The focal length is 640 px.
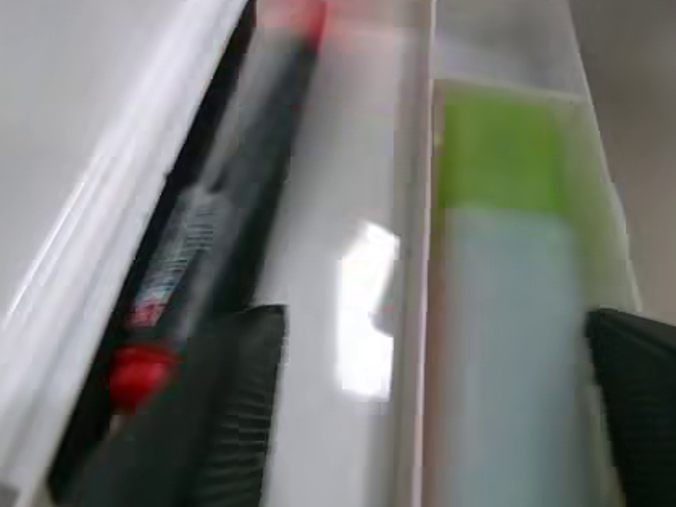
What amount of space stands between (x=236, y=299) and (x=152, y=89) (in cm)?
6.0

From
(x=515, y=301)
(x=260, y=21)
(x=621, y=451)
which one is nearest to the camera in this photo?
(x=621, y=451)

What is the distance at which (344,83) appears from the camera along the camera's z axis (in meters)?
0.166

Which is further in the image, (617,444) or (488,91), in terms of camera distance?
(488,91)

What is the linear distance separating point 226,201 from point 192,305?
25 millimetres

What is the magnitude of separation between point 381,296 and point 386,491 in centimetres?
3.9

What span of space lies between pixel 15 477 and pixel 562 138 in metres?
0.128

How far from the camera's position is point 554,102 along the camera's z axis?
155 millimetres

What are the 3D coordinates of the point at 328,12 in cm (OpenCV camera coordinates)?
(-0.2, -6.8, 18.5)

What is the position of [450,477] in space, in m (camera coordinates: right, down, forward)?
(0.017, 0.035, 0.096)

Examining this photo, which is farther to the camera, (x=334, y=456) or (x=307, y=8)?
(x=307, y=8)

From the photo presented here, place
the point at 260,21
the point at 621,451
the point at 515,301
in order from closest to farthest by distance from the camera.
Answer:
the point at 621,451 < the point at 515,301 < the point at 260,21

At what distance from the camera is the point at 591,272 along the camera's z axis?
123 millimetres

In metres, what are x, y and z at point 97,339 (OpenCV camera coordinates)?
(-0.039, 0.014, 0.107)

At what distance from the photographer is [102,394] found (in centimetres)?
10.4

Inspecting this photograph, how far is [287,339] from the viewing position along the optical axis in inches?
4.60

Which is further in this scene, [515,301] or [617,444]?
[515,301]

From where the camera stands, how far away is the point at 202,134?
5.55 inches

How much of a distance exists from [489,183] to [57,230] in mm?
87

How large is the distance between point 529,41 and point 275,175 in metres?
0.094

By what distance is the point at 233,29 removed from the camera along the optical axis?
0.167 meters

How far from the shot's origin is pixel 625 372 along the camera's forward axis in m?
0.088

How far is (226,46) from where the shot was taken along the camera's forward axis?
0.530 feet
